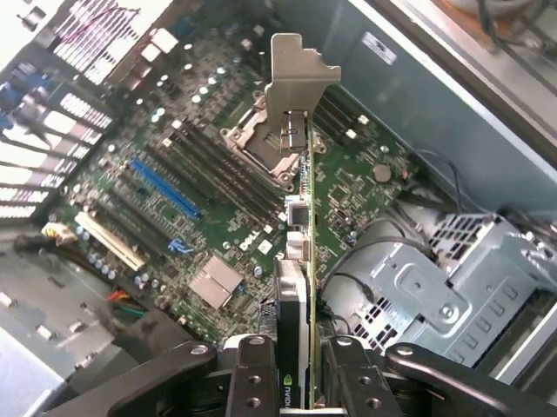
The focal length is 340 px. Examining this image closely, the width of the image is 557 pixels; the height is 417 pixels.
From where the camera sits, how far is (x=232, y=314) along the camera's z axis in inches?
14.77

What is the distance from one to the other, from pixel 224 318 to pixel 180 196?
0.463 feet

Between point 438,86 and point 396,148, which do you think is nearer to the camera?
point 438,86

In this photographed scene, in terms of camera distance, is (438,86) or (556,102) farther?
(556,102)

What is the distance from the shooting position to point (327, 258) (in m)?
0.378

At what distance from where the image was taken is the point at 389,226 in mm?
390

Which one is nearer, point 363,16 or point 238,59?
point 363,16

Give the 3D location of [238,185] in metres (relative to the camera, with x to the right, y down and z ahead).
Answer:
(-0.043, -0.029, 0.374)

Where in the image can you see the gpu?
(300, 252)

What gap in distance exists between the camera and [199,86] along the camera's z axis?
375 mm

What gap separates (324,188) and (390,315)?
14.8cm

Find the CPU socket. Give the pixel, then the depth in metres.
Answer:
(259,144), 0.374 metres

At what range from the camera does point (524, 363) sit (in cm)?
23.5

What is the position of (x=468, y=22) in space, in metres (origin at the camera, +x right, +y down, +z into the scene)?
(0.225, -0.225, 0.399)

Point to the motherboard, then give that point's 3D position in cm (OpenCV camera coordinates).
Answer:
(365, 174), at (9.8, -4.3, 38.0)

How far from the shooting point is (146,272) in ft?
1.220

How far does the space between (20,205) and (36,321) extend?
136 mm

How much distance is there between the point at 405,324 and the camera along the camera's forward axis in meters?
0.308

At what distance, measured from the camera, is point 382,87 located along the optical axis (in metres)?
0.314

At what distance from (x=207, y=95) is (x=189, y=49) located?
0.178 ft
